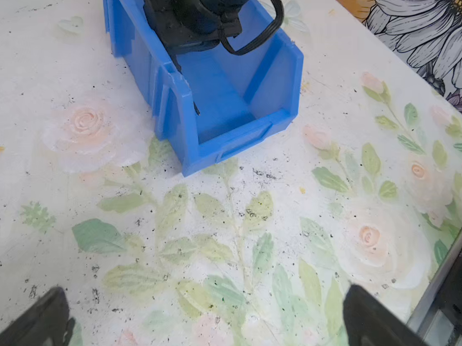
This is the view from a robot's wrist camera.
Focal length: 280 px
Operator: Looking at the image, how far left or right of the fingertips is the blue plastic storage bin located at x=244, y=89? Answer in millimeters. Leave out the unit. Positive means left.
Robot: -54
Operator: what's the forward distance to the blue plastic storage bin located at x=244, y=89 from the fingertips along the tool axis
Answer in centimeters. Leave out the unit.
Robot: 32.0
